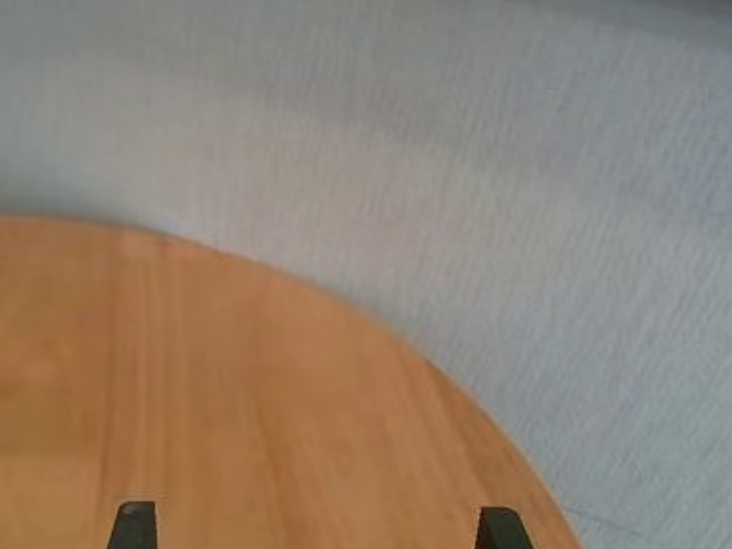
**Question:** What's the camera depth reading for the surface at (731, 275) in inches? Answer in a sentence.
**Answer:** The distance from the camera to the surface at (731, 275) comes out to 19.0 inches.

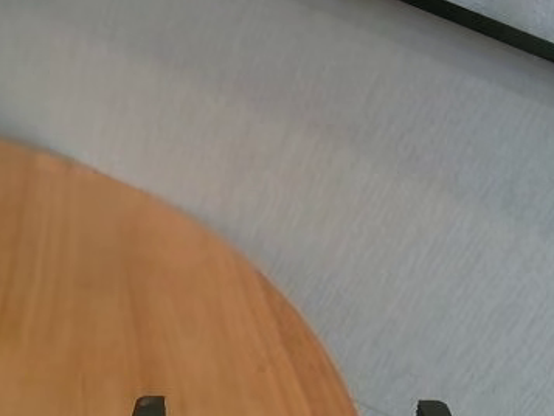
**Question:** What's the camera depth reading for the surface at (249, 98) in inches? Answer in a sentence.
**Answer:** The distance from the camera to the surface at (249, 98) comes out to 21.0 inches.

